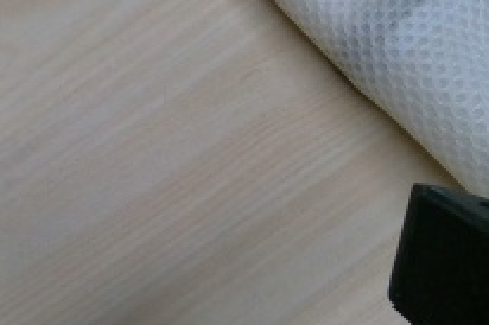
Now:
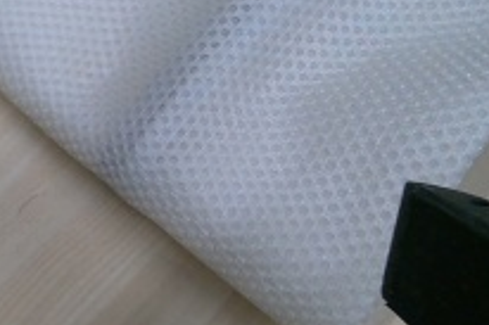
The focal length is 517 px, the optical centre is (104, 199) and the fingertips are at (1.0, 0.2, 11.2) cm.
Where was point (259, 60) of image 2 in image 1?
out of view
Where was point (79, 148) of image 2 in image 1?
[319, 27]
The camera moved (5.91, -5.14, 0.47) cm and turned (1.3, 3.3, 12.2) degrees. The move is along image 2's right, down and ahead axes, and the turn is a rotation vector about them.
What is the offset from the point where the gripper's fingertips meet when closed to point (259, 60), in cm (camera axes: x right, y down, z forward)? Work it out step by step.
In image 1: out of view, so can't triangulate
Depth by eye ≈ 17.6 cm
Right of the camera = (x - centre x) * depth / focal length = (259 - 104) * 17.6 / 517 = 5.3 cm
Down from the camera = (y - centre y) * depth / focal length = (60 - 199) * 17.6 / 517 = -4.7 cm
Offset = (right, down, depth) - fingertips = (5.3, -4.7, 17.6) - (1.0, 0.2, 11.2) = (4.3, -4.9, 6.4) cm
Between the fingers? no
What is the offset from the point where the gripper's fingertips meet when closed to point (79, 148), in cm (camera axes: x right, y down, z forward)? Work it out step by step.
In image 1: (319, 27)
Lens distortion: small
With the camera's turn undone = (319, 27) rotated by (-1.3, -3.3, -12.2) degrees = (245, 6)
Parallax in x = 245 - 79 = 166 px
Pixels from centre = 245 - 104 = 141 px
Depth = (focal length * move right - pixels from centre * move ahead) / parallax = (517 * 5.91 - 141 * 0.47) / 166 = (3055.47 - 66.27) / 166 = 2989.2 / 166 = 18.0 cm
Right of the camera = (x - centre x) * depth / focal length = (79 - 104) * 18.0 / 517 = -0.9 cm
Down from the camera = (y - centre y) * depth / focal length = (148 - 199) * 18.0 / 517 = -1.8 cm
Offset = (right, down, depth) - fingertips = (-0.9, -1.8, 18.0) - (1.0, 0.2, 11.2) = (-1.9, -2.0, 6.8) cm
Between the fingers? no
